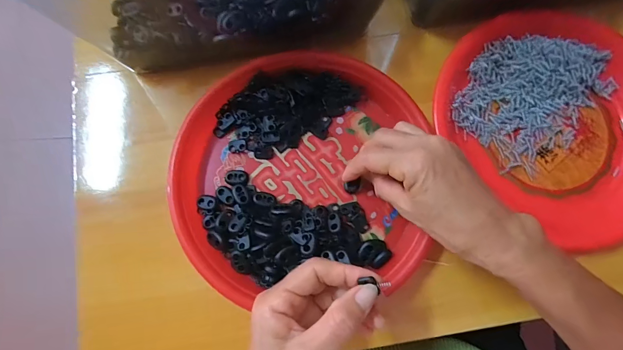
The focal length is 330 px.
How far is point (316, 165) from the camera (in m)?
0.289
